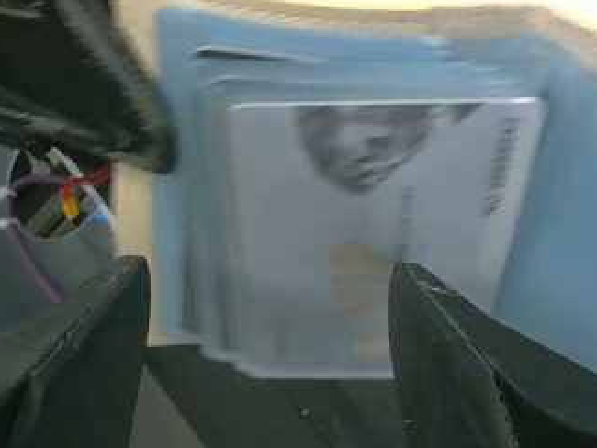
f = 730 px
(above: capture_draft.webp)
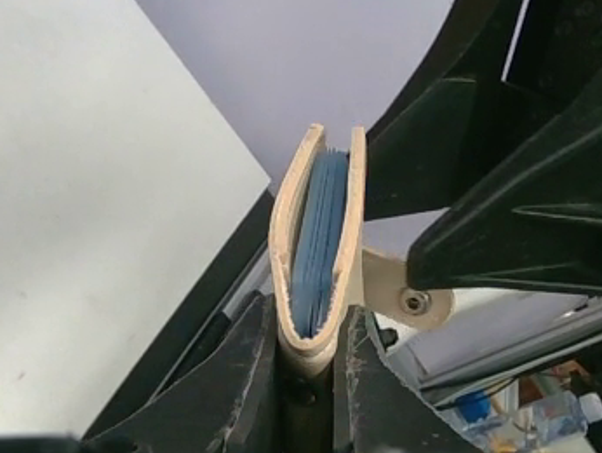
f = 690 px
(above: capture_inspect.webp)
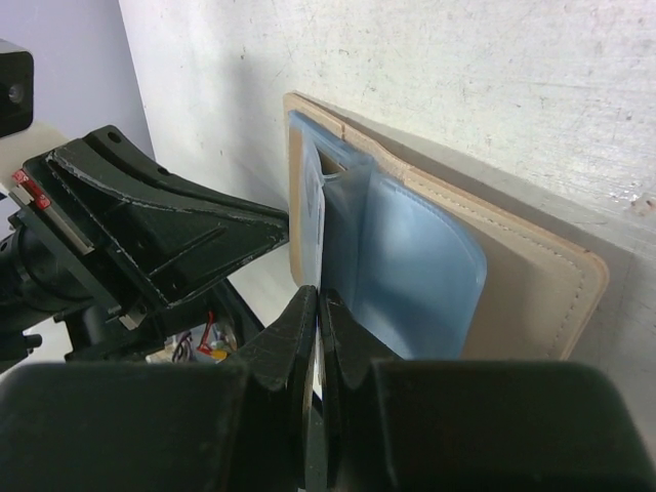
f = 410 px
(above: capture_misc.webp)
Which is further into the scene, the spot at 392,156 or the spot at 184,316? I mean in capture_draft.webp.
The spot at 184,316
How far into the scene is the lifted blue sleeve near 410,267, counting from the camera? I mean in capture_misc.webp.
0.140 m
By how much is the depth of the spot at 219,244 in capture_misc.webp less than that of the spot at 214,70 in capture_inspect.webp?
0.577 m
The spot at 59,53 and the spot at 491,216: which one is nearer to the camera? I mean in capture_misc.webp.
The spot at 491,216
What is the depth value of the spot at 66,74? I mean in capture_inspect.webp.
0.603 m
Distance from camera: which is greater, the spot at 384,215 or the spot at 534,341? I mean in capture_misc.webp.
The spot at 384,215
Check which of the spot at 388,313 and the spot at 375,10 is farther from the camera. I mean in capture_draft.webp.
The spot at 388,313
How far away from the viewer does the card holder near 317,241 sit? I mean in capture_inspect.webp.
0.135 m
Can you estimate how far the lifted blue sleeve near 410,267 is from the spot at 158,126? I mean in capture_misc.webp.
0.479 m
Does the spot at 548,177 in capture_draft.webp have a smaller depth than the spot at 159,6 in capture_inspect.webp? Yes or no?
Yes
